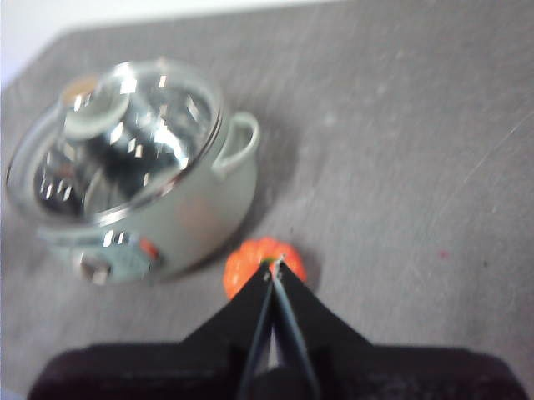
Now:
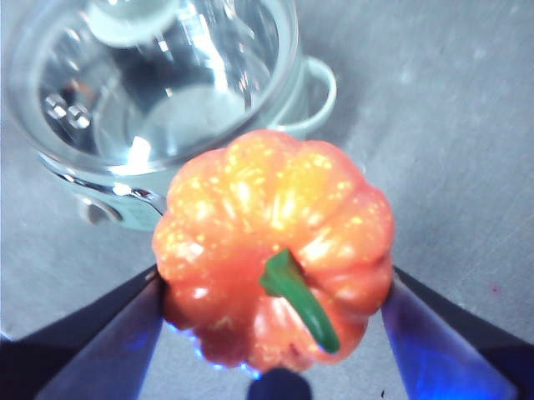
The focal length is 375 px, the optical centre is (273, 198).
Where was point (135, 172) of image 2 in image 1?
[114, 216]
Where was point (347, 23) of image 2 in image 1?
[276, 96]
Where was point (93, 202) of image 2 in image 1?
[84, 257]
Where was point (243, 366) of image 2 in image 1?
moved
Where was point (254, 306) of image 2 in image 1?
moved
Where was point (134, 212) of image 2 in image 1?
[121, 258]
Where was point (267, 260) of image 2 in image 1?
moved
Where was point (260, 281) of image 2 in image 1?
moved
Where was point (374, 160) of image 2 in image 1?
[319, 184]
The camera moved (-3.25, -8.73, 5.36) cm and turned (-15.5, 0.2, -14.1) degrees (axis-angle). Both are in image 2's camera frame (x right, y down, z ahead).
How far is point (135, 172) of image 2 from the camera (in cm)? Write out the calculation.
In image 1: (114, 216)
Lens distortion: small
With the camera's turn undone = (114, 216) rotated by (15.5, -0.2, 14.1) degrees = (120, 72)
Shift in y = 72 - 172 = -100 px
Pixels from centre = 72 - 198 = -126 px
Depth = (focal length * move down - pixels from centre * move ahead) / shift = (375 * (-8.73) - (-126) * 5.36) / (-100) = (-3273.75 - (-675.36)) / (-100) = -2598.39 / (-100) = 26.0 cm
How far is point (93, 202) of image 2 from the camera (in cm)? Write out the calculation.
In image 1: (84, 257)
Lens distortion: small
With the camera's turn undone = (84, 257) rotated by (15.5, -0.2, 14.1) degrees = (84, 107)
Shift in y = 107 - 202 = -95 px
Pixels from centre = 107 - 198 = -91 px
Depth = (focal length * move down - pixels from centre * move ahead) / shift = (375 * (-8.73) - (-91) * 5.36) / (-95) = (-3273.75 - (-487.76)) / (-95) = -2785.99 / (-95) = 29.3 cm
